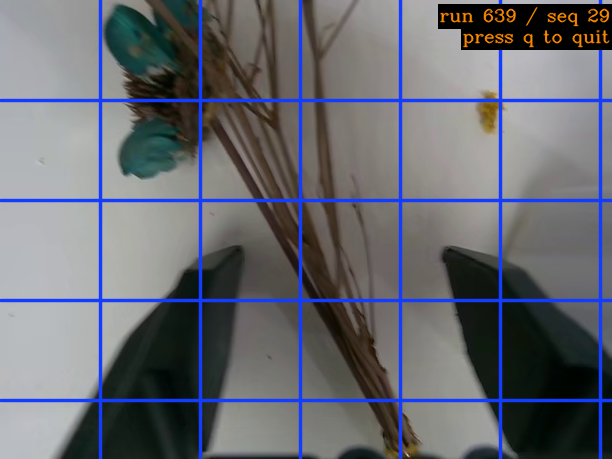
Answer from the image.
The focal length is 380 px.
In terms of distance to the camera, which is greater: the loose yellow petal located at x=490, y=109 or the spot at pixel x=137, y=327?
the loose yellow petal located at x=490, y=109
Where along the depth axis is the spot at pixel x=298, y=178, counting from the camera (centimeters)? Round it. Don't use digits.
twelve centimetres
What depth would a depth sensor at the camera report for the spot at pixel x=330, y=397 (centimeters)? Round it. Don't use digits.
eleven centimetres
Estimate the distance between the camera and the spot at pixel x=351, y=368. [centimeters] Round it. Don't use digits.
eleven centimetres
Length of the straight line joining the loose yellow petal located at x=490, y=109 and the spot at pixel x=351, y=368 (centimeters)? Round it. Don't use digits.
ten centimetres
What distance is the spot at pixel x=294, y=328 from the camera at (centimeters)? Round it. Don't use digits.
eleven centimetres
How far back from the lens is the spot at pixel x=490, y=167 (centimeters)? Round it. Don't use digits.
thirteen centimetres
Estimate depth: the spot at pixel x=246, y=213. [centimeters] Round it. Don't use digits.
eleven centimetres
